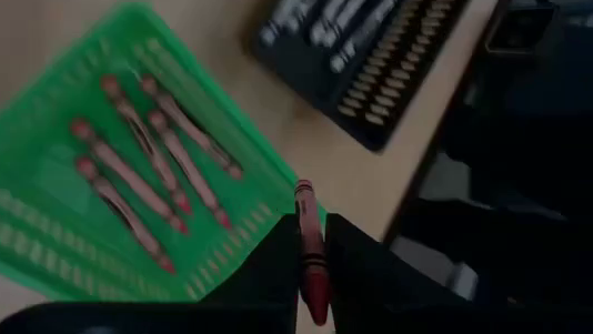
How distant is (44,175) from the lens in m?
0.18

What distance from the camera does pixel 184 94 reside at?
0.603ft

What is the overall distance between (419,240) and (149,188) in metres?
0.26

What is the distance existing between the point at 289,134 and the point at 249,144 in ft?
0.23

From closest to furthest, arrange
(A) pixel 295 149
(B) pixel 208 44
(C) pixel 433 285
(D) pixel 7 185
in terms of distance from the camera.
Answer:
(C) pixel 433 285
(D) pixel 7 185
(B) pixel 208 44
(A) pixel 295 149

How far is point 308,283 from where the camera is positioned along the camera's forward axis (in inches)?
3.27

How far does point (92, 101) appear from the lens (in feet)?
0.59

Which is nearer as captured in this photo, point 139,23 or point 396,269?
point 396,269

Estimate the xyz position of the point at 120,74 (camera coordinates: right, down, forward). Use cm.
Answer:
(-9.2, -4.8, 18.3)

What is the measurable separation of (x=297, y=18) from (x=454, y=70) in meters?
0.18

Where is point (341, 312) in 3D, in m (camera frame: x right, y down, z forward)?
(0.010, 0.033, 0.082)

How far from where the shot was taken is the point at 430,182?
13.74 inches

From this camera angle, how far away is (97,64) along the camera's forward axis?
16.2 cm

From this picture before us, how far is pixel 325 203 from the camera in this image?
290 millimetres

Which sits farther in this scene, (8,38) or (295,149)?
(295,149)

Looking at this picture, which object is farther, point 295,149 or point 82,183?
point 295,149

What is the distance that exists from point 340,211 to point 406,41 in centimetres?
13.8

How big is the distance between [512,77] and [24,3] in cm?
35.6

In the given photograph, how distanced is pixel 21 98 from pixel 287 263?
0.12 metres

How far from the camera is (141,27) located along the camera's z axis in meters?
0.14

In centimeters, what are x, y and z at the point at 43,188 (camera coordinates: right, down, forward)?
(-13.1, 1.1, 17.8)

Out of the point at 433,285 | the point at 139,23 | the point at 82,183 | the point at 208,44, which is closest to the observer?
the point at 433,285

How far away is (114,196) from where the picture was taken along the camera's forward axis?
193mm
